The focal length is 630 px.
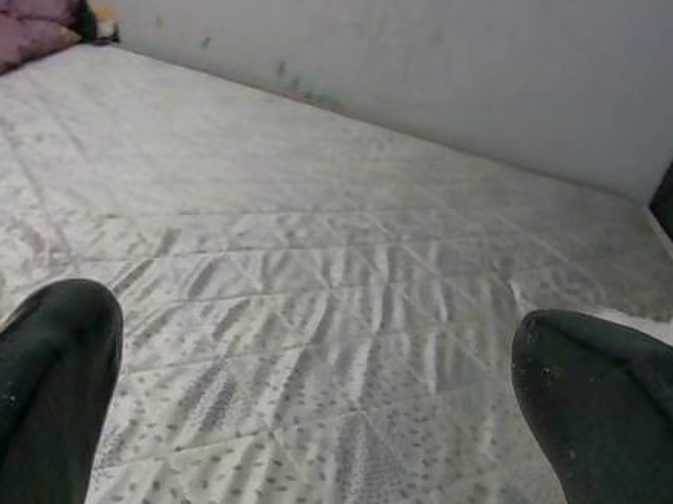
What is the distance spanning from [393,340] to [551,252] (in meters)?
0.45

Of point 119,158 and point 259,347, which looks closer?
point 259,347

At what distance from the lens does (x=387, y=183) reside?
115.0 centimetres

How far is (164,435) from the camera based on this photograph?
0.52 metres

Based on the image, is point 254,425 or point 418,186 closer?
point 254,425

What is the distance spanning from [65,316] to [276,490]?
17.98 inches

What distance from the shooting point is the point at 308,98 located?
1.47 m

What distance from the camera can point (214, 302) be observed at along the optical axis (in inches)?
27.48

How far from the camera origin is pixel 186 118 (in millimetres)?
1186

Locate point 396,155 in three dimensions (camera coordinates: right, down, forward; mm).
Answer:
(122, -195, 1299)

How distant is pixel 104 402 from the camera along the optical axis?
0.09 meters

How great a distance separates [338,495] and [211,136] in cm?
77.5

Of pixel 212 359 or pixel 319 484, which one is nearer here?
pixel 319 484

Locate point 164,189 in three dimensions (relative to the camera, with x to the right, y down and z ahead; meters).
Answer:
(-0.251, -0.091, 0.908)

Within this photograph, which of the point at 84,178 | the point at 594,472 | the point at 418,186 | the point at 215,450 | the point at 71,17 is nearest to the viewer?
the point at 594,472

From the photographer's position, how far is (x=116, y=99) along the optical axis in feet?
3.85

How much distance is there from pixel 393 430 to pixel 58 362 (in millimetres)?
557

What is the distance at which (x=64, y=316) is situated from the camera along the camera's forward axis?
82mm

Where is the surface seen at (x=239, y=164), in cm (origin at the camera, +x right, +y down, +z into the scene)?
(-16.3, -14.6, 104.9)

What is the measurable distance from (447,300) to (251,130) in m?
0.57

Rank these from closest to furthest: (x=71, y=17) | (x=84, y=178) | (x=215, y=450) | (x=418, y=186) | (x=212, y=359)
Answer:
(x=215, y=450), (x=212, y=359), (x=84, y=178), (x=418, y=186), (x=71, y=17)

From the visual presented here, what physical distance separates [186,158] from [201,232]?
244mm

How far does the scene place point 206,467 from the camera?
49.9 cm
